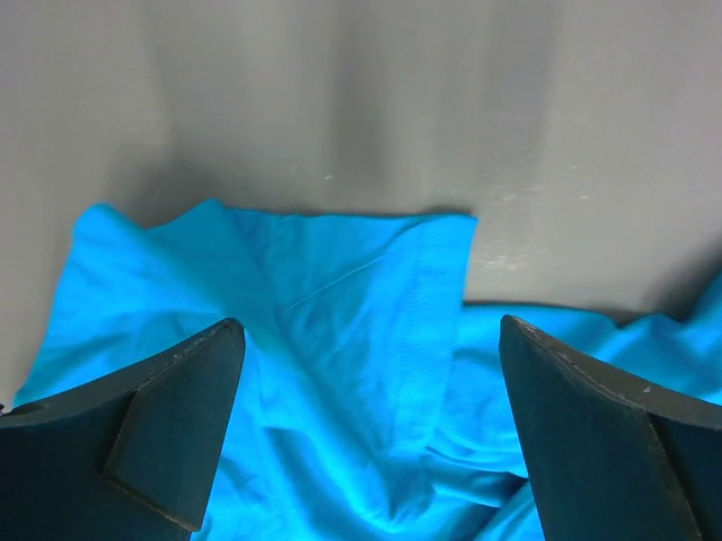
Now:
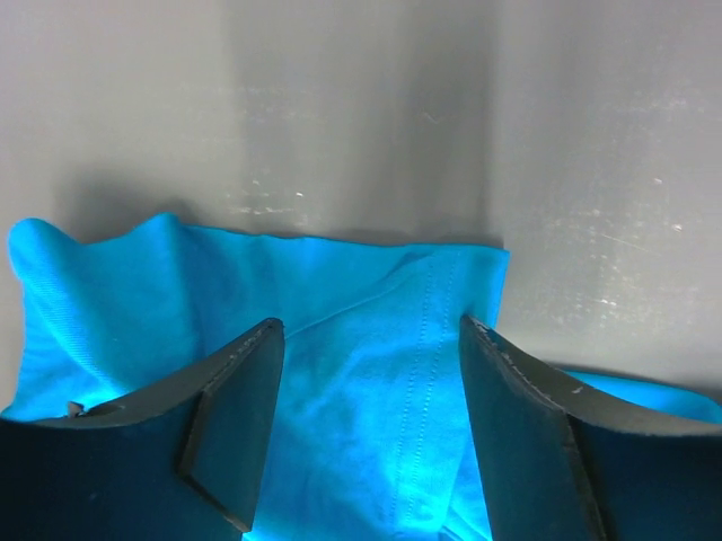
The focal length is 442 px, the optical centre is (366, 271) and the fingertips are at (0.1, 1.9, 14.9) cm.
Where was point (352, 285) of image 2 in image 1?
[361, 251]
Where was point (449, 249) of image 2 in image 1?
[434, 219]
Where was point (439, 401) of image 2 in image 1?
[429, 339]
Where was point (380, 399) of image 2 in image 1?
[383, 343]
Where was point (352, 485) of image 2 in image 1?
[358, 419]
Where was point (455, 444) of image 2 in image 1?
[442, 372]
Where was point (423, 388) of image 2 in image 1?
[417, 330]
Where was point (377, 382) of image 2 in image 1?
[380, 329]
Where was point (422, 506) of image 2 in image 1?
[415, 427]
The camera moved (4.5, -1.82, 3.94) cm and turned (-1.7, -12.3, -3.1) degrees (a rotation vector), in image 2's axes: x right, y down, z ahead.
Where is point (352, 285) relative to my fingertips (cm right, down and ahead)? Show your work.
Match in image 1: (361, 251)
Lens distortion: small
With the camera's turn undone = (361, 251) rotated by (1.7, 12.3, 3.1) degrees = (459, 240)
Shift in x = 459 − 352 = 107 px
Pixels from centre = 459 − 366 = 93 px
Depth = (focal length × move right − pixels from centre × move ahead) / shift = (442 × 4.5 − 93 × 3.94) / 107 = (1989 − 366.42) / 107 = 1622.58 / 107 = 15.2 cm
Right of the camera = (x − centre x) × depth / focal length = (352 − 366) × 15.2 / 442 = -0.5 cm
Down from the camera = (y − centre y) × depth / focal length = (285 − 271) × 15.2 / 442 = 0.5 cm
Offset = (right, down, depth) − fingertips = (-0.5, 0.5, 15.2) − (0.1, 1.9, 14.9) = (-0.6, -1.4, 0.3) cm
Would closing now pinch that exact spot? maybe
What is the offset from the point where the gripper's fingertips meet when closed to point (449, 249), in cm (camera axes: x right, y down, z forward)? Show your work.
Match in image 1: (434, 219)
Lens distortion: small
With the camera's turn undone = (434, 219) rotated by (1.7, 12.3, 3.1) degrees = (540, 209)
Shift in x = 540 − 449 = 91 px
Pixels from centre = 540 − 366 = 174 px
Depth = (focal length × move right − pixels from centre × move ahead) / shift = (442 × 4.5 − 174 × 3.94) / 91 = (1989 − 685.56) / 91 = 1303.44 / 91 = 14.3 cm
Right of the camera = (x − centre x) × depth / focal length = (449 − 366) × 14.3 / 442 = 2.7 cm
Down from the camera = (y − centre y) × depth / focal length = (249 − 271) × 14.3 / 442 = -0.7 cm
Offset = (right, down, depth) − fingertips = (2.7, -0.7, 14.3) − (0.1, 1.9, 14.9) = (2.6, -2.6, -0.6) cm
Would closing now pinch that exact spot? no
